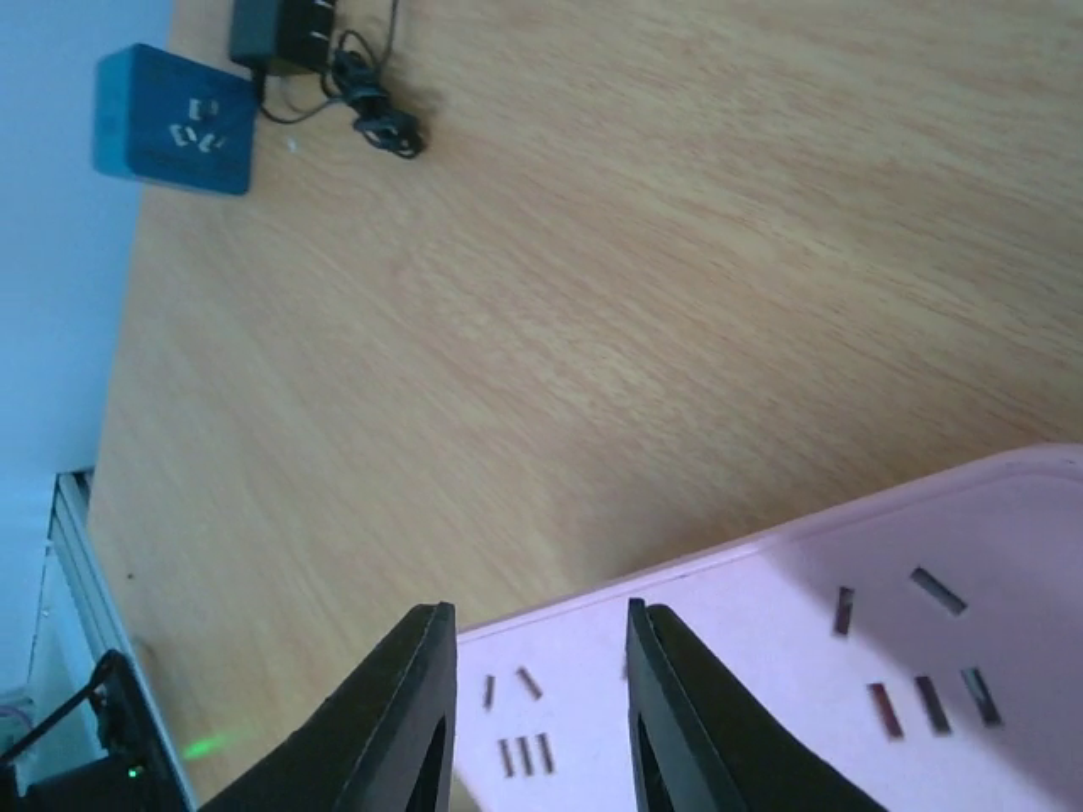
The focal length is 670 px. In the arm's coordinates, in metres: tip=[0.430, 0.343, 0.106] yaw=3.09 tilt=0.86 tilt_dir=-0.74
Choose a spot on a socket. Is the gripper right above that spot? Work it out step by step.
Socket: pixel (901, 625)
Where the gripper would land: (665, 594)
Offset right in the image: about 0.039 m
Offset up in the image: about 0.002 m
Image right, in the arm's axes = (cos(yaw), sin(yaw)) = (cos(3.09), sin(3.09)) = (-0.999, 0.052)
Image up, in the arm's axes = (-sin(yaw), cos(yaw)) = (-0.052, -0.999)
Move = offset right * image right + offset up * image up = 0.039 * (-0.999, 0.052) + 0.002 * (-0.052, -0.999) = (-0.039, 0.000) m
Target = tip + move = (0.430, 0.343) + (-0.039, 0.000) = (0.391, 0.343) m
Length of the move = sqrt((-0.039)^2 + 0.000^2) = 0.039 m
Lined up (within 0.02 m)? 0.039 >= 0.02, so no
